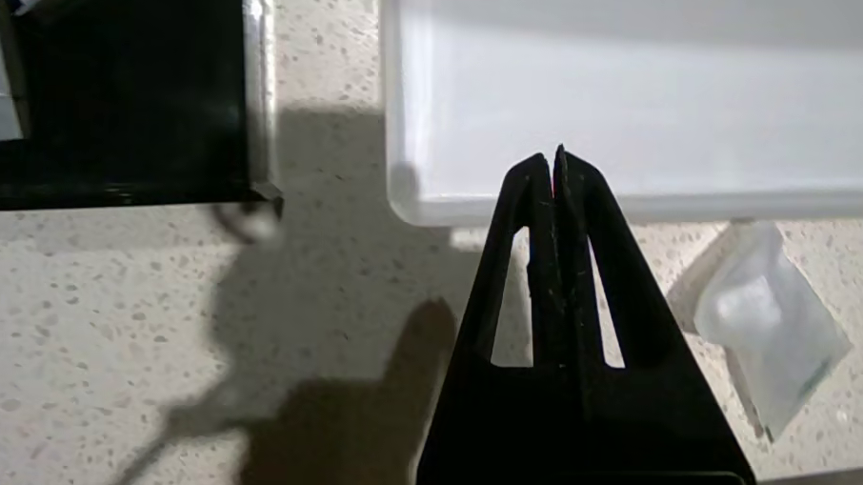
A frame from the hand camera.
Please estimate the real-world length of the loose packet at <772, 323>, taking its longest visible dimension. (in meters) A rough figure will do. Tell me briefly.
Looks like 0.08 m.
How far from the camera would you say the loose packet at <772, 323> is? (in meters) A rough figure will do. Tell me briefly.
Approximately 0.31 m.
